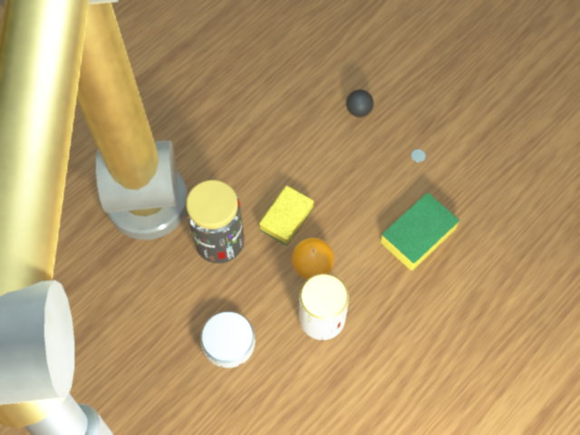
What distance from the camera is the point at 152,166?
1265 millimetres

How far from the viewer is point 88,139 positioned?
148.7cm

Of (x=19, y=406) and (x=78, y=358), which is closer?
(x=19, y=406)

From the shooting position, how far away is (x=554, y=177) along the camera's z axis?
1450 millimetres

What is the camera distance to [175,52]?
61.69 inches

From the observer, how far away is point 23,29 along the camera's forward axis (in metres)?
0.797

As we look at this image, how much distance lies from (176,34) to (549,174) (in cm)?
73.8

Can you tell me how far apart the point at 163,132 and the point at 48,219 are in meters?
0.747

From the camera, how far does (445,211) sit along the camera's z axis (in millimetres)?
1383

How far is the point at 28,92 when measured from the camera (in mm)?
777

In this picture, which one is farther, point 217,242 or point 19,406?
point 217,242

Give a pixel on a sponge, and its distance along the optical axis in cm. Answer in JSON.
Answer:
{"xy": [286, 215], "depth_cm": 138.9}

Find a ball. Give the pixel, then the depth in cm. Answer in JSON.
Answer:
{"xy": [360, 103], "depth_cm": 146.2}

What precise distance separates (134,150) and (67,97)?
0.387m

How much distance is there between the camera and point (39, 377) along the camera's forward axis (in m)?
0.700

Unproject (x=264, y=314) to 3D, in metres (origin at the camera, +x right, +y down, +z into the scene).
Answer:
(-0.042, 0.157, 1.346)

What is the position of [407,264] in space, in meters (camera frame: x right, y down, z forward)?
(0.194, 0.077, 1.369)

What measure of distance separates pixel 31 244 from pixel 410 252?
747mm
